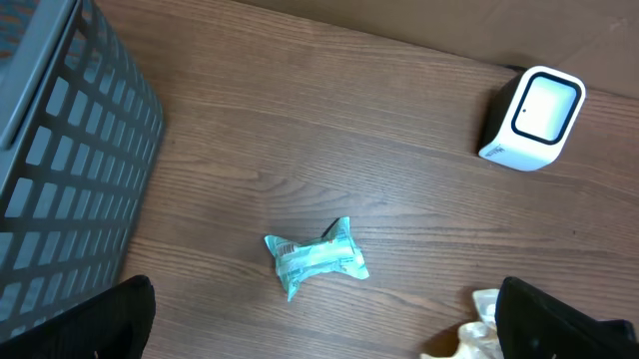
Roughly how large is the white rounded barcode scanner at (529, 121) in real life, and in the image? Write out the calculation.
Physical size ≈ 13.9 cm
Edge pixels: (513, 168), (549, 68)
Size in the image = √((549 − 513)² + (168 − 68)²) = 106 px
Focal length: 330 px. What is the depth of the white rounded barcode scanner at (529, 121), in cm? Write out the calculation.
Distance = focal length × physical size / size in the image = 330 × 13.9 / 106 = 43.3 cm
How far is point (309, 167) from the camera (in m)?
0.467
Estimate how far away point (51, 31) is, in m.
0.206
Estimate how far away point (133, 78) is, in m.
0.330
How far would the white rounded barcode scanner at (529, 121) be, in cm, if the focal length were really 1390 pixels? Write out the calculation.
Distance = focal length × physical size / size in the image = 1390 × 13.9 / 106 = 182.3 cm
